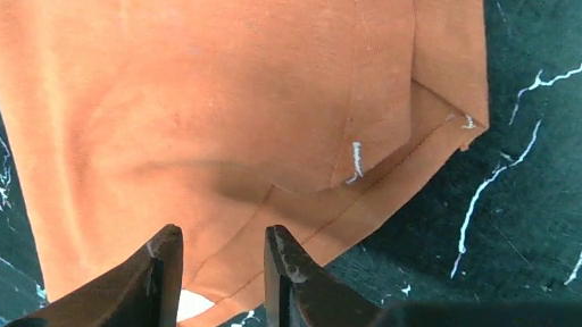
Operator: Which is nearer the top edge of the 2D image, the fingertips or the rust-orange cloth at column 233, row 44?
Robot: the rust-orange cloth at column 233, row 44
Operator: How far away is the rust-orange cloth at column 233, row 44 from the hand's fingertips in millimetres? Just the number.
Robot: 57
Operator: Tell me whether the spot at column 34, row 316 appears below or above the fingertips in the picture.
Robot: below
